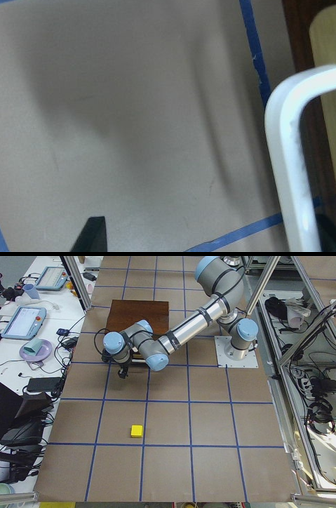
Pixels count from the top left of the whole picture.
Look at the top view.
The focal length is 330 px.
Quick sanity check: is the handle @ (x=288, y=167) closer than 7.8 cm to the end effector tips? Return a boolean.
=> True
